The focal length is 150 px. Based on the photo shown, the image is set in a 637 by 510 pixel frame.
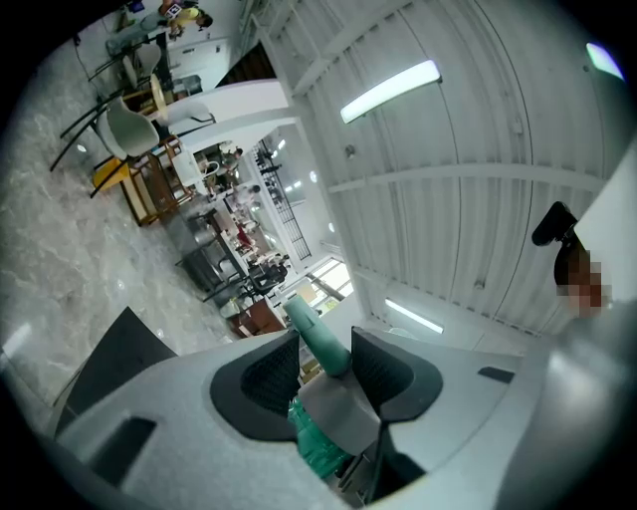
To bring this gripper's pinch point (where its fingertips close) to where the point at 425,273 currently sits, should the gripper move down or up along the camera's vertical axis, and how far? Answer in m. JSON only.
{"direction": "down", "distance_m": 0.242}

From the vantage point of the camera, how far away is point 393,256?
8.386ft

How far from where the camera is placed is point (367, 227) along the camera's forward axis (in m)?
2.737

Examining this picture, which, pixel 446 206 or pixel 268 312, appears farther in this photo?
pixel 268 312

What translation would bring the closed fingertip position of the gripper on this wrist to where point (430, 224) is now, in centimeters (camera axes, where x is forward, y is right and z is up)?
(157.7, 137.4, 44.3)

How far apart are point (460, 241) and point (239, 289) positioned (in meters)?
3.985

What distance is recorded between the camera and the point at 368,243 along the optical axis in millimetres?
2955

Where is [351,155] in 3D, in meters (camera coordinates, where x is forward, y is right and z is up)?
(1.702, 0.368, 1.258)

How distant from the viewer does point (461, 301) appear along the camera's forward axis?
1.731m

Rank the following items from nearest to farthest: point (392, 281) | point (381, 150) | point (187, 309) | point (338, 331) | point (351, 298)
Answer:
point (187, 309) → point (381, 150) → point (392, 281) → point (338, 331) → point (351, 298)

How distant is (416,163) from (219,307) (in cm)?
353.6

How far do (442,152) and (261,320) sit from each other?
133.75 inches

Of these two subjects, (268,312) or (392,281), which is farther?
(392,281)

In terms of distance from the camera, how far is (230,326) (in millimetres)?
2207

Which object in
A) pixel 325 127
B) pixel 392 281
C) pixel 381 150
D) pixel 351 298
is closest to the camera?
pixel 381 150

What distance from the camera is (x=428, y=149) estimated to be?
4.007 ft

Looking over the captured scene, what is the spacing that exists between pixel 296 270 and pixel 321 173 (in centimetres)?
501.1

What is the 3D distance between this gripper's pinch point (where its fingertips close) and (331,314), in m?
5.372

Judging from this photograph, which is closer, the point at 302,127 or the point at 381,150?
the point at 381,150

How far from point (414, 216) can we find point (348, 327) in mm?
3857

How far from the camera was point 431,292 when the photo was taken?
218.5cm

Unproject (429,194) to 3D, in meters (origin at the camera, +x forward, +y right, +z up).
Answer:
(1.505, 1.261, 0.713)

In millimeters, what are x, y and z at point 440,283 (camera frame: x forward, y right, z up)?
(1951, 1794, -436)

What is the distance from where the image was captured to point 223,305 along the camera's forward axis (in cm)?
231.0

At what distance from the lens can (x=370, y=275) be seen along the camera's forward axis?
3272mm

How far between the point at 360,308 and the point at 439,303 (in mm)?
2483

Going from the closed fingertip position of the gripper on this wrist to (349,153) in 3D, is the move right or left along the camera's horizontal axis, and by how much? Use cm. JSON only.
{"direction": "right", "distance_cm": 33.4}
